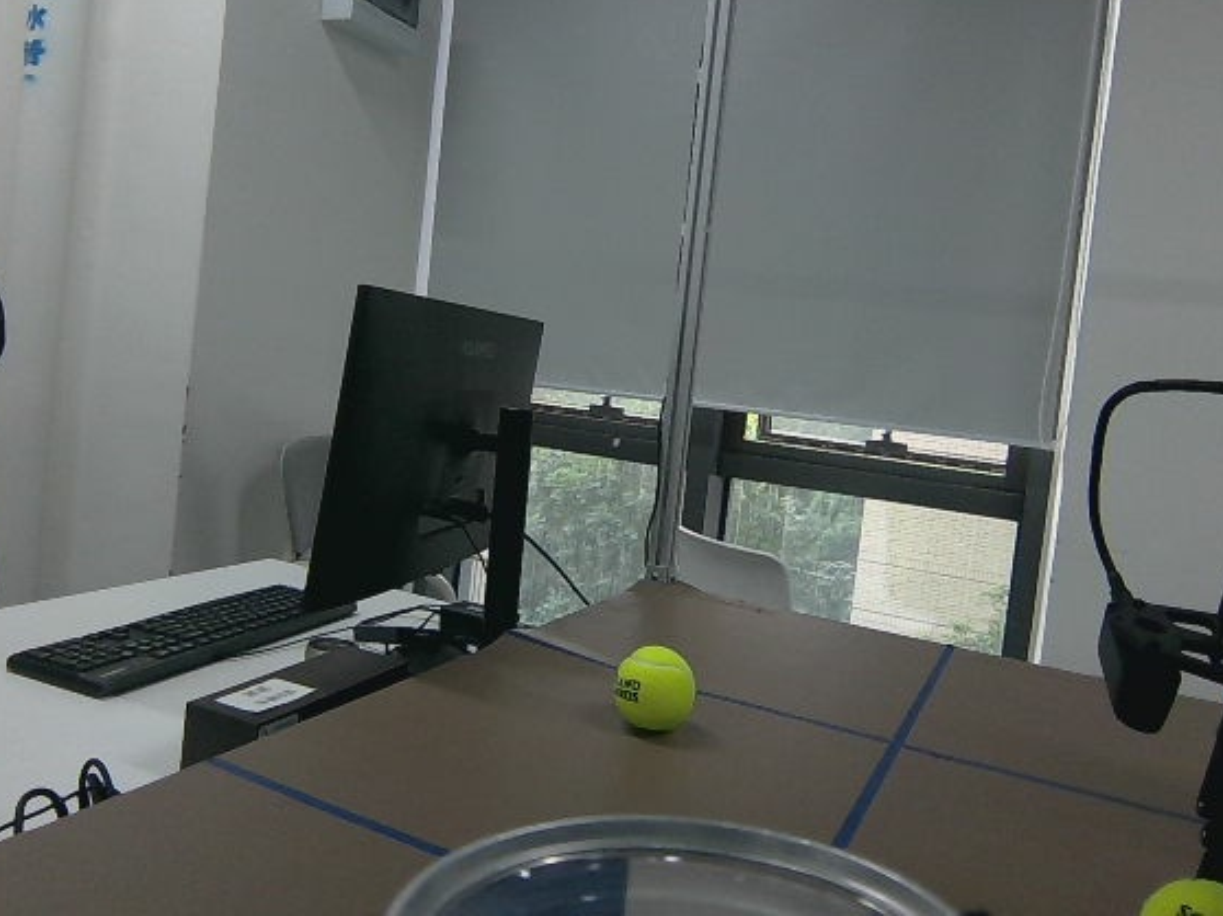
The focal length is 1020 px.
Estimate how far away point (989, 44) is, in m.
2.359
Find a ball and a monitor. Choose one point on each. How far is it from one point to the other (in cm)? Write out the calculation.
Ball: pixel (654, 695), depth ≈ 83.4 cm
Monitor: pixel (430, 443), depth ≈ 112.5 cm
Difference in the image plane ≈ 30.2 cm
Depth difference = 112.5 - 83.4 = 29.1 cm
Total distance = √(difference in the image plane² + depth difference²) = √(30.2² + 29.1²) = 41.9 cm
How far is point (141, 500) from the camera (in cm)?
225.8
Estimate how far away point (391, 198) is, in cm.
279.5
